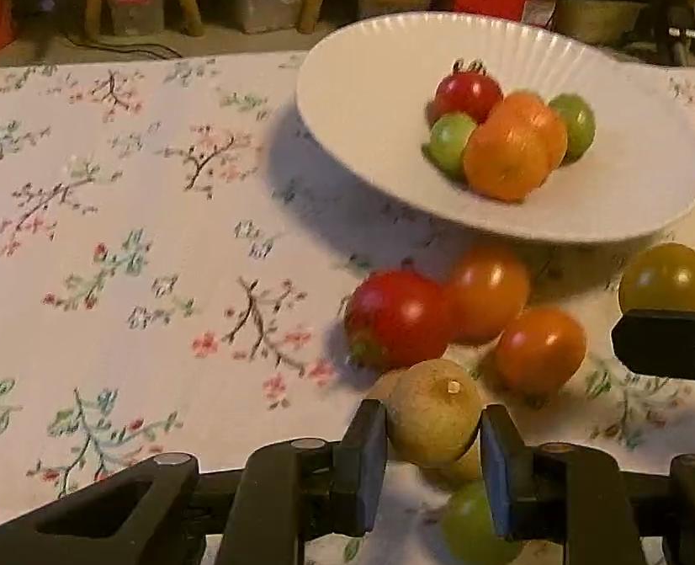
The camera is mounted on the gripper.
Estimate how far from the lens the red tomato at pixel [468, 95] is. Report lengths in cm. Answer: 30.5 centimetres
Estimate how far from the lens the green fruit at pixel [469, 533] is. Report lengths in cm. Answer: 16.9 centimetres
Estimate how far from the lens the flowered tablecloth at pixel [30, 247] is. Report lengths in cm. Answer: 26.0 centimetres
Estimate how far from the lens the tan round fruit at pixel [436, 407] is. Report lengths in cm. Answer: 14.2 centimetres
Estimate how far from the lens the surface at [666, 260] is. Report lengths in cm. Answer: 16.2 centimetres
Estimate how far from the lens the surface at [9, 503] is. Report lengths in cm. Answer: 18.1 centimetres
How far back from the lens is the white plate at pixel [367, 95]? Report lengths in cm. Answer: 31.4 centimetres
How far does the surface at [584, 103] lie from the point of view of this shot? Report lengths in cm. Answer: 30.2 centimetres
